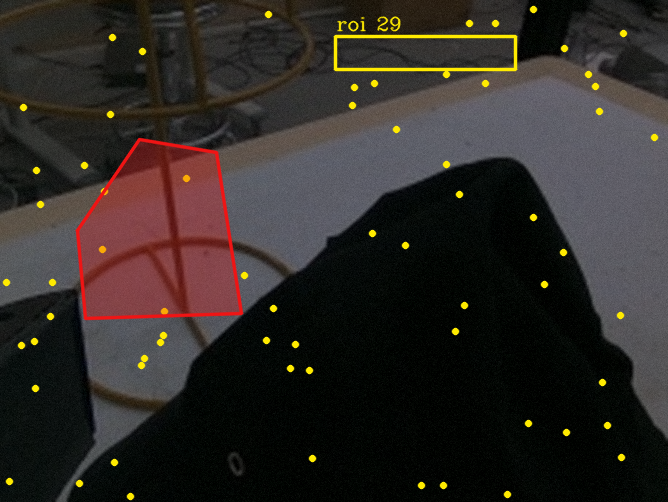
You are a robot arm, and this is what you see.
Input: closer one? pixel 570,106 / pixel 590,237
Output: pixel 590,237
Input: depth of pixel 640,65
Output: around 207.2cm
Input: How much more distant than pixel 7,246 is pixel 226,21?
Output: around 233.8cm
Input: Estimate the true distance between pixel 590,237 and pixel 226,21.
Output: around 258.1cm
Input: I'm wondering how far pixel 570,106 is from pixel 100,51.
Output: around 220.8cm
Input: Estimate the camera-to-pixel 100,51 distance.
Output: around 248.2cm
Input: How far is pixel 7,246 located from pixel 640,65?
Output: around 210.9cm
